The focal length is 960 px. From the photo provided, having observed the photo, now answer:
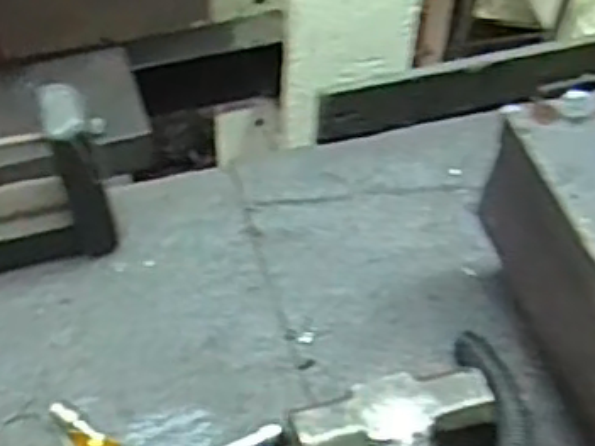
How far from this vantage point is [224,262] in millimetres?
640

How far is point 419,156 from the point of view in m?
0.704

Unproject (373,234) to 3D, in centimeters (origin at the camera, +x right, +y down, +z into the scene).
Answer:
(5.2, 0.8, 66.6)

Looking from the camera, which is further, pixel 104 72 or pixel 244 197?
pixel 104 72

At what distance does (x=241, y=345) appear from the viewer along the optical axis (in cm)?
60.5

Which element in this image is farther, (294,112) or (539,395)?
(294,112)

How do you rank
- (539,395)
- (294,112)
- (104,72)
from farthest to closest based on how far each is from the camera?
(104,72) > (294,112) > (539,395)

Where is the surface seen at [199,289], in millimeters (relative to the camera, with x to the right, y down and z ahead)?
(-65, 43, 628)

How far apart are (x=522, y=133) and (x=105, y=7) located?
1944 millimetres

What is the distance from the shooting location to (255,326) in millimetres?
613

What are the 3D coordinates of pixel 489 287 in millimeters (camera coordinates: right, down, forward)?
(124, 42, 637)

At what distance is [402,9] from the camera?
0.784 m

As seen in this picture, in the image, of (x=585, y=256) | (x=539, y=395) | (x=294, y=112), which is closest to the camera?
(x=585, y=256)

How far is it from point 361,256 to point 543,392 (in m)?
0.147

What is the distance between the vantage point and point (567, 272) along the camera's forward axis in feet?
1.656

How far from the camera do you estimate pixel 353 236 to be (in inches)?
26.11

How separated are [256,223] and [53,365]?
16.7cm

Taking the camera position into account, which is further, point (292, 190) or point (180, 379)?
point (292, 190)

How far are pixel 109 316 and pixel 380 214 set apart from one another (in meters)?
0.202

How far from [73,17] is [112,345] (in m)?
1.830

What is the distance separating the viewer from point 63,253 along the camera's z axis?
630 mm

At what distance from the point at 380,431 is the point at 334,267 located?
0.483 feet

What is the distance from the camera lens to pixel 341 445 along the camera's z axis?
51.5 cm
